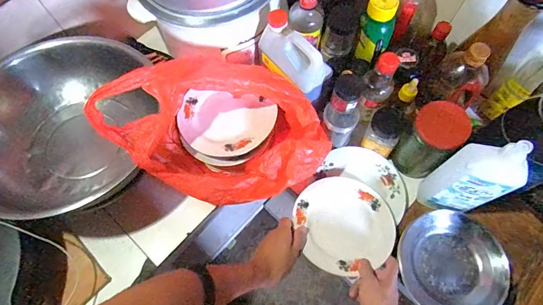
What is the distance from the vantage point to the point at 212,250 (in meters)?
1.050

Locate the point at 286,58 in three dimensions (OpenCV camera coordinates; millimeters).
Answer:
(29, -180, 652)

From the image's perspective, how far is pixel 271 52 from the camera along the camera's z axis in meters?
0.675

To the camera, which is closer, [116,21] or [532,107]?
[532,107]

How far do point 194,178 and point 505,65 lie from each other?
67.3cm

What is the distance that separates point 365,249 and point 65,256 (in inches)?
22.66

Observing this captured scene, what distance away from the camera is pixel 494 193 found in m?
0.557

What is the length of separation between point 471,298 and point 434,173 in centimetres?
23.1

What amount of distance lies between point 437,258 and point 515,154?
25.6 centimetres

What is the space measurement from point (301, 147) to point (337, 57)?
0.271 meters

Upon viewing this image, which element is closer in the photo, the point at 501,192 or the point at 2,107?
the point at 501,192

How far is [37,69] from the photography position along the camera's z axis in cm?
71.2

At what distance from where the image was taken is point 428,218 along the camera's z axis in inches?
25.56

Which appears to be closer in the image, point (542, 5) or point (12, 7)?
point (542, 5)

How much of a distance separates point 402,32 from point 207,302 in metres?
0.655

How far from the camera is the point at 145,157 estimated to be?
56.5 centimetres

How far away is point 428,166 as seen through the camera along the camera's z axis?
0.674 m

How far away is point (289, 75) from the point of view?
65.9 cm

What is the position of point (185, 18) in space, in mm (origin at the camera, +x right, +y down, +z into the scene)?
(-167, -260, 664)

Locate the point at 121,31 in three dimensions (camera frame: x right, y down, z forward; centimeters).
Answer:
(-37.2, -30.0, 84.7)

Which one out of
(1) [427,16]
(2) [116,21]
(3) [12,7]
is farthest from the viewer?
(2) [116,21]

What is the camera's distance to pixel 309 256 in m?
0.645

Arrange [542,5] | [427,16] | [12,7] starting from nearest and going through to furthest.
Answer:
[542,5] < [12,7] < [427,16]
